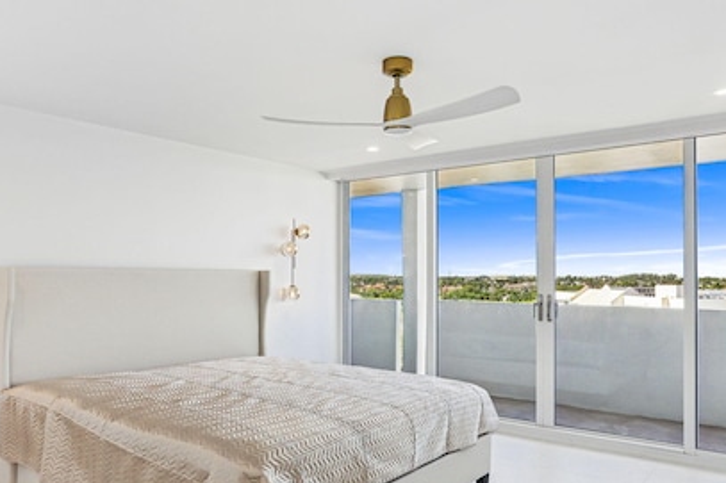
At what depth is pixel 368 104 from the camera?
3.68m

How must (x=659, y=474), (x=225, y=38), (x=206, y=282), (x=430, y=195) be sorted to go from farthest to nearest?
(x=430, y=195) > (x=206, y=282) > (x=659, y=474) > (x=225, y=38)

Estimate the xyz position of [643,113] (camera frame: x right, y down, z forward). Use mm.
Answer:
(1859, -845, 4016)

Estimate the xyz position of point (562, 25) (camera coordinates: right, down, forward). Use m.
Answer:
(0.86, -0.93, 2.63)

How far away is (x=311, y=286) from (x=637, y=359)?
9.91ft

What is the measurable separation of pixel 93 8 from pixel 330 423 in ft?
6.67

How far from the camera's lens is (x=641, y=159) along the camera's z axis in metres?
4.61

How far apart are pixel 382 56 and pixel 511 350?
10.2 ft

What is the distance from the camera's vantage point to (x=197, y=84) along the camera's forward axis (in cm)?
334

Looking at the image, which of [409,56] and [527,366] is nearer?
[409,56]

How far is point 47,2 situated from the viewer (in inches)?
92.2

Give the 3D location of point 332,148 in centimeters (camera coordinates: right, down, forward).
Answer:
(-26, -77, 497)

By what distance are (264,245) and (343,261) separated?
3.64 feet

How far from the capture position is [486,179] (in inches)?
211

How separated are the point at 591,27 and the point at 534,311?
2811mm

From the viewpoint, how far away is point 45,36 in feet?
8.73

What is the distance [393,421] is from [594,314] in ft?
8.54

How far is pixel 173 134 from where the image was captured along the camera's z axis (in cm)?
445

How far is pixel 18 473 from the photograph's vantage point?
10.6ft

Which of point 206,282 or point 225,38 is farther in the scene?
point 206,282

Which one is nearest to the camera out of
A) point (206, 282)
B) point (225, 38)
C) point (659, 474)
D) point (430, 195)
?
point (225, 38)

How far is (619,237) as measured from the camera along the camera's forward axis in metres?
4.67

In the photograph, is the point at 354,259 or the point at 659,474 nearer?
the point at 659,474
